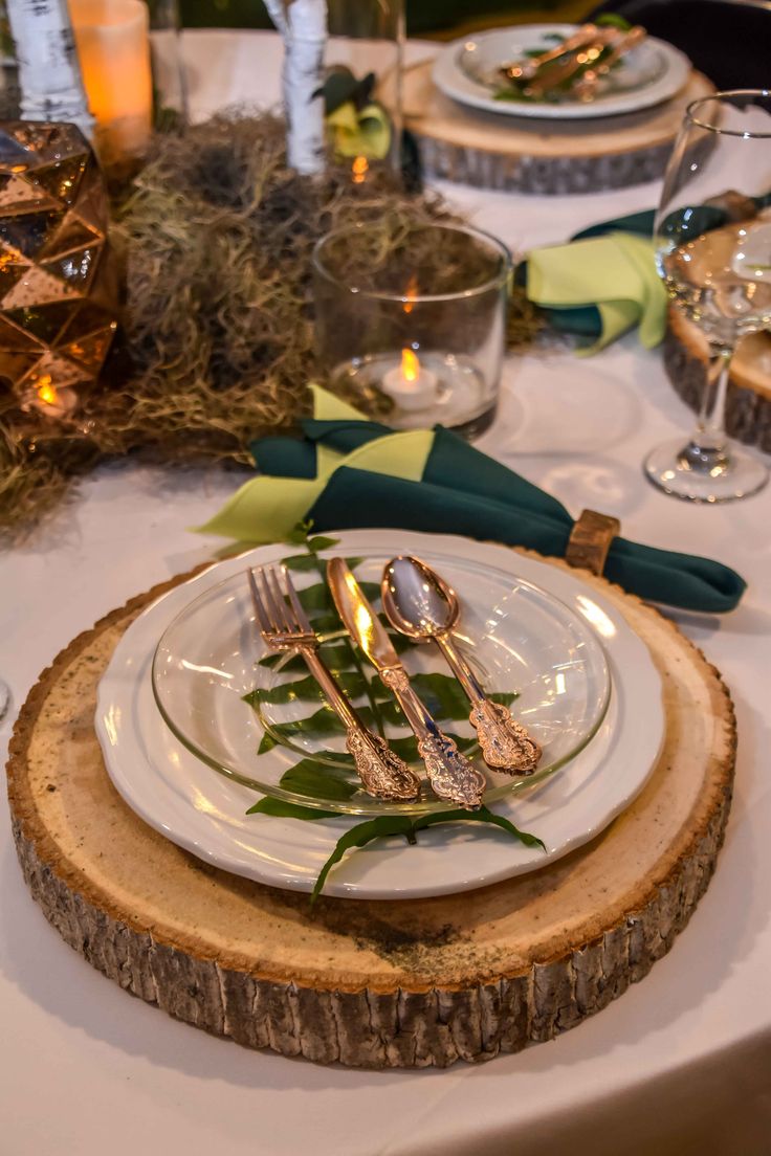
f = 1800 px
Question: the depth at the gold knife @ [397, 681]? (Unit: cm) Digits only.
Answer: 87.2

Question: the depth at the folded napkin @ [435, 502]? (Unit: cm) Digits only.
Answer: 103.6

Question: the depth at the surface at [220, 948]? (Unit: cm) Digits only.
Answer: 77.0

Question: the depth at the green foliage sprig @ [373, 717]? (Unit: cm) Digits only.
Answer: 86.5

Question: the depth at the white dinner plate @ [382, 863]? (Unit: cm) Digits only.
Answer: 78.4

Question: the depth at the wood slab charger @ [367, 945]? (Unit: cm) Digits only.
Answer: 77.5

